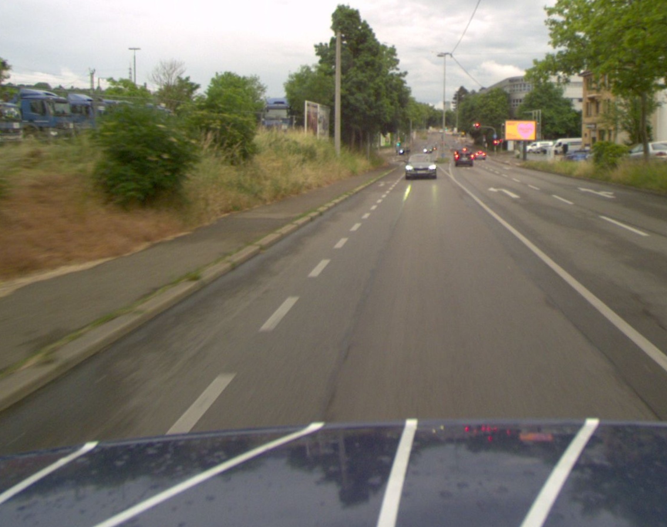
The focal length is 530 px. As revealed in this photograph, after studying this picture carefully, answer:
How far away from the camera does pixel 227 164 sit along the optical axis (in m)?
16.3

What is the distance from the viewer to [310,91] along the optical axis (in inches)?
1653

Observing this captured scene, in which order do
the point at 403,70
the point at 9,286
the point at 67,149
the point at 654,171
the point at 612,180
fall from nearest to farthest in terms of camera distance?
the point at 9,286 → the point at 67,149 → the point at 654,171 → the point at 612,180 → the point at 403,70

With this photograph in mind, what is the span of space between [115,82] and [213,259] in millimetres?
51364

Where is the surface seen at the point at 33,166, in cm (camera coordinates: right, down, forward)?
(-601, -207, 1179)

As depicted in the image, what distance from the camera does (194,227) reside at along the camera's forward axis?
1086 centimetres

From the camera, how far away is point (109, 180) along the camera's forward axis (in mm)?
9977

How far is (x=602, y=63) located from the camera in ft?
64.7

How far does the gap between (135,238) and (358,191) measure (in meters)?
12.6

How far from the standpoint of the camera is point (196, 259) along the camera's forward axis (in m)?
8.60

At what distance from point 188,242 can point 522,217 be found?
7772 mm

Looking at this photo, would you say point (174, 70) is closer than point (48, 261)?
No

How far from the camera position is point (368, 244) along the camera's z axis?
987 centimetres

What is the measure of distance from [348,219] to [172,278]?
21.3 ft

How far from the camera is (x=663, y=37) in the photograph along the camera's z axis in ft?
41.1

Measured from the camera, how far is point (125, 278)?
755cm

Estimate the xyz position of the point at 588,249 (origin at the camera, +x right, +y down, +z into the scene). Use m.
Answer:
(4.35, -0.21, 8.68)

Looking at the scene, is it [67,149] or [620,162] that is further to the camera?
[620,162]

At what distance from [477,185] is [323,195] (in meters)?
9.53

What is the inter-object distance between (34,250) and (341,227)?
19.6ft

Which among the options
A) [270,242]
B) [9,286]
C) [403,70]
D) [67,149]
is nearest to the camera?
[9,286]

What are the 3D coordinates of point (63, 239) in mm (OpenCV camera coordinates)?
(-3741, -425, 8351)

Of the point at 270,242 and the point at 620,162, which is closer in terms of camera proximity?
the point at 270,242
